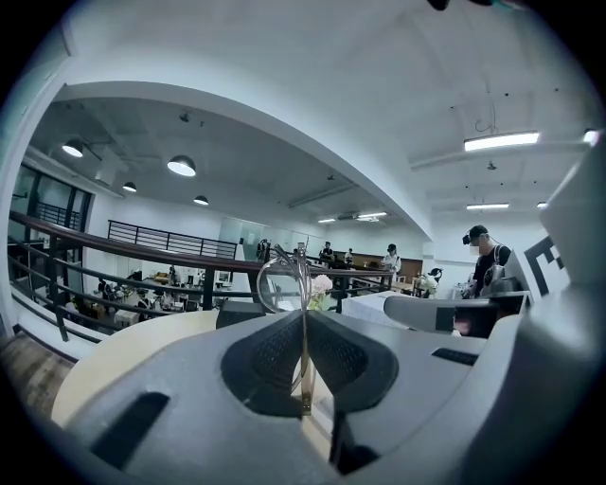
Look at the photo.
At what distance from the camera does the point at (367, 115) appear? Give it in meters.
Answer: It's roughly 1.65 m from the lens.
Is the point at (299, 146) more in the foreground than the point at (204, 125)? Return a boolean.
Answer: true
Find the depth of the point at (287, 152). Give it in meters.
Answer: About 3.09 m from the camera.
